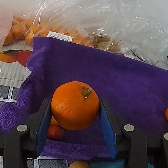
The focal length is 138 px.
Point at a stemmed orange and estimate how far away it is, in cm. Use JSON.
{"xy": [75, 105], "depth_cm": 9.8}
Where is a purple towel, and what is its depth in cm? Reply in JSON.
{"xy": [122, 77], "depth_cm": 29.3}
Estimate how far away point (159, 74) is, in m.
0.31
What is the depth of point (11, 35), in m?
0.29
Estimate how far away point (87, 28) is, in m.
0.34
